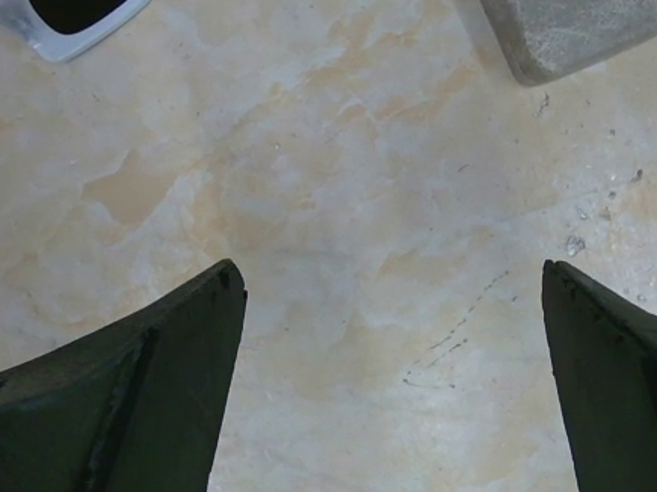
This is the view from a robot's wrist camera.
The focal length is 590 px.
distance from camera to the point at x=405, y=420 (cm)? 27.0 cm
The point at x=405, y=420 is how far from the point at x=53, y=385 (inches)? 8.3 in
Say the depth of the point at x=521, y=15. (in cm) 22.0 cm
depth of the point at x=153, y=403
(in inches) 3.9 in
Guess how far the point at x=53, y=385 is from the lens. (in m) 0.080 m
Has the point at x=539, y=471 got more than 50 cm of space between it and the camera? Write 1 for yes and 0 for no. 0
